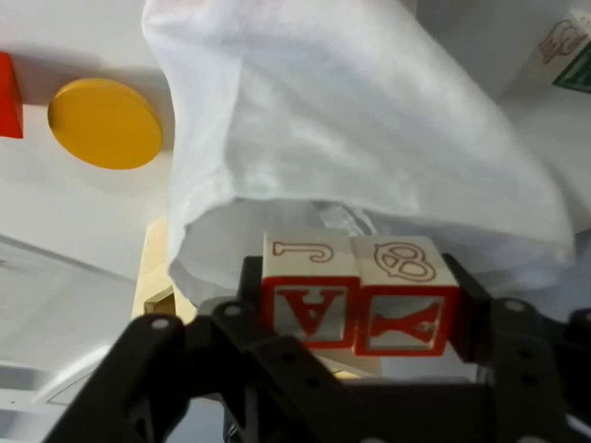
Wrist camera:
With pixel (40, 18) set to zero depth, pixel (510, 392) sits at -15.8 cm.
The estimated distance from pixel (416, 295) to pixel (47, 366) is 72.3 cm.
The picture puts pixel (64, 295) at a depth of 50.3 cm.
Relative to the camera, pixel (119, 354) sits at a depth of 10.0 cm.
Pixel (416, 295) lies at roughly 13.9 cm from the camera.
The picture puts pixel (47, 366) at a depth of 68.4 cm.
